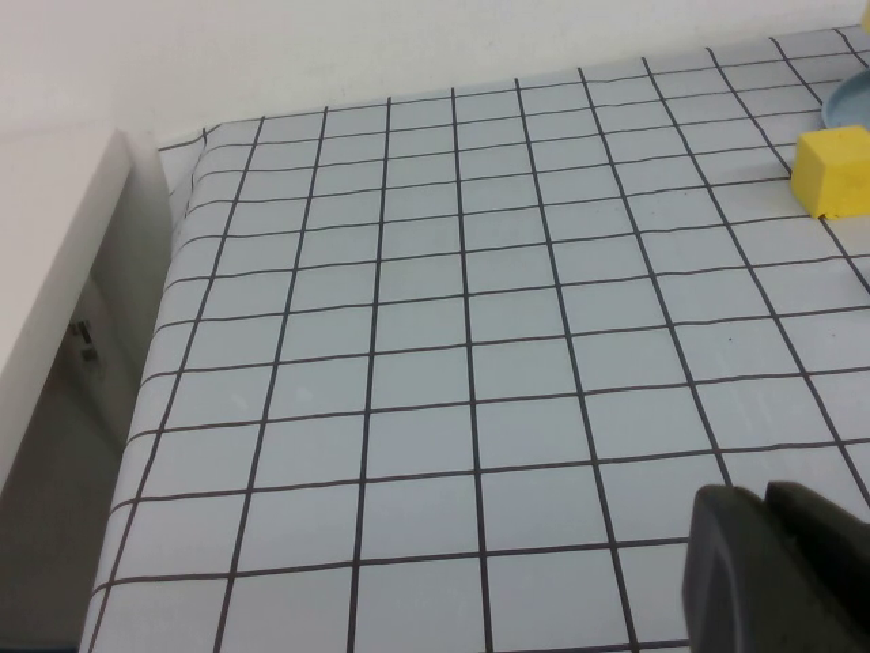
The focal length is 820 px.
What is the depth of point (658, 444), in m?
0.336
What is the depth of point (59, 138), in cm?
60.6
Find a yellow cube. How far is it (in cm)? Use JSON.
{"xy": [832, 163], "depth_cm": 42.0}
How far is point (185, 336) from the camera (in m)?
0.424
